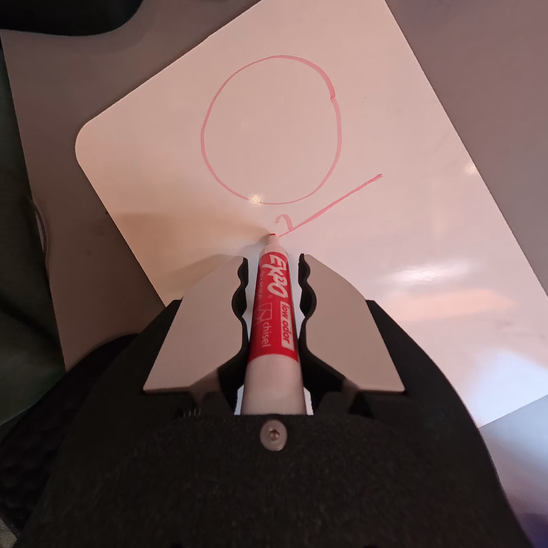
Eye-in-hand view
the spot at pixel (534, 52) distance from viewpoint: 0.15 meters
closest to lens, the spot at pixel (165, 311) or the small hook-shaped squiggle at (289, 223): the spot at pixel (165, 311)
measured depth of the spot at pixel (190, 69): 0.16 meters
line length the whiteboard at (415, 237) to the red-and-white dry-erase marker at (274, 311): 0.13 meters
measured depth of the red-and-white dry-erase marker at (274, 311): 0.09 meters
